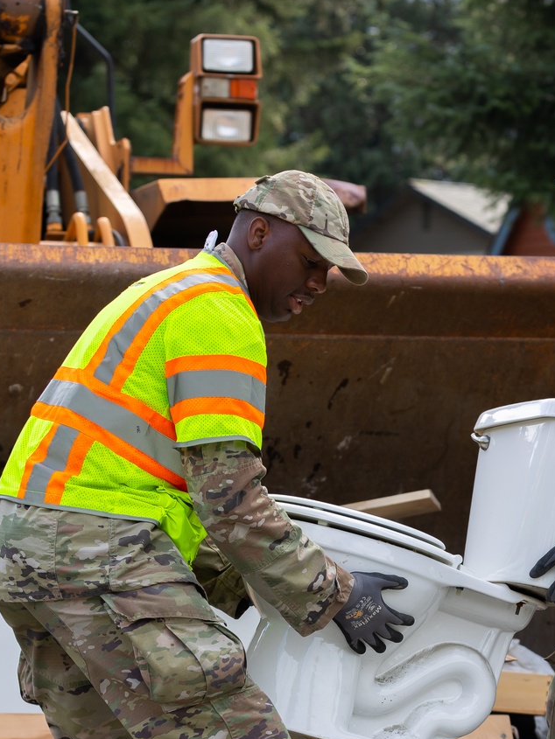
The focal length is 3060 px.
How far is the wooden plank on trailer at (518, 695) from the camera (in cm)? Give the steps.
Edges: (493, 711), (552, 677)
True span ≈ 18.1 cm
Span in pixels = √((552 - 493)² + (711 - 677)²) = 68 px
Distance = focal length · true span / span in pixels = 3060 · 18.1 / 68 = 814.5 cm
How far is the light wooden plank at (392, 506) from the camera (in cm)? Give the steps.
Edges: (349, 508), (433, 493)
True span ≈ 22.1 cm
Span in pixels = √((433 - 349)² + (508 - 493)²) = 85 px
Distance = focal length · true span / span in pixels = 3060 · 22.1 / 85 = 795.6 cm
